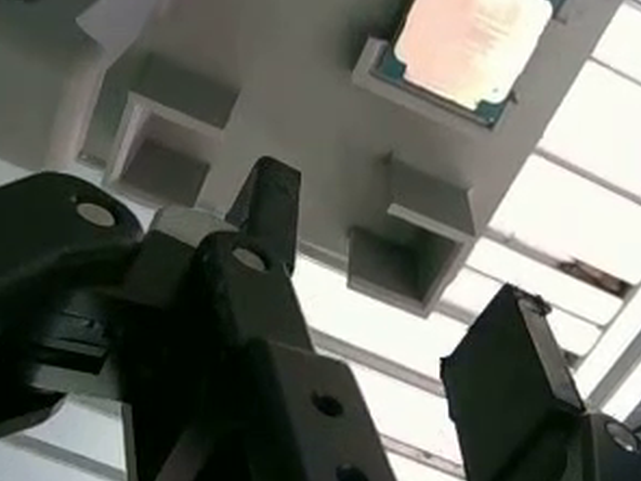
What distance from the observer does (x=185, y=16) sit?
30.7 centimetres

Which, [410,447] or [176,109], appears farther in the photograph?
[410,447]

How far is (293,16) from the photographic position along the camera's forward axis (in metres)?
0.305

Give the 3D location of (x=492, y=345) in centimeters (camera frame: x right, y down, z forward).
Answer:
(3.0, 1.8, 14.6)

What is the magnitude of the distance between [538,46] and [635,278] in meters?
0.111

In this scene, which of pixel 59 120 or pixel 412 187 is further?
pixel 412 187

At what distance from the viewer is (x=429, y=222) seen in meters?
0.296

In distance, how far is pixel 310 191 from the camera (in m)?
0.335

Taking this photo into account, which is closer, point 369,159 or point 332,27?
point 332,27

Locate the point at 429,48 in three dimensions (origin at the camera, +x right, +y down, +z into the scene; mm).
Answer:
(37, -64, 293)

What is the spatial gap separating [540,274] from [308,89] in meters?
0.124

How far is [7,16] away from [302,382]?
4.77 inches

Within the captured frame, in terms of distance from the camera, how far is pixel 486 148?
324mm

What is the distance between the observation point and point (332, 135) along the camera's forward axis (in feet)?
1.065

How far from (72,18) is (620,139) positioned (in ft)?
0.711

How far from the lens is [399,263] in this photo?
33.1 centimetres

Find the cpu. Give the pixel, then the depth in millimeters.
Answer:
(477, 29), 289 millimeters

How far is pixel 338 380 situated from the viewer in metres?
0.091
